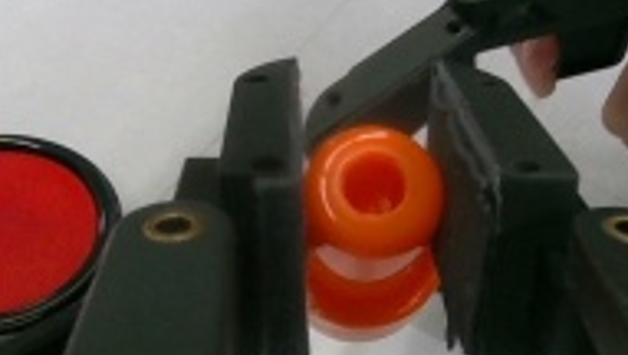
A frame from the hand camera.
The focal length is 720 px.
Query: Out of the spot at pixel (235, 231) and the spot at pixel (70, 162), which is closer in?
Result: the spot at pixel (235, 231)
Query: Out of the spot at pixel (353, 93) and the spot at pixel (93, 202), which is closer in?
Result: the spot at pixel (353, 93)
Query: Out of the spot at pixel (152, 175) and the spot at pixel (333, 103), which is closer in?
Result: the spot at pixel (333, 103)
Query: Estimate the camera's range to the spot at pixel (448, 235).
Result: 3.9 inches
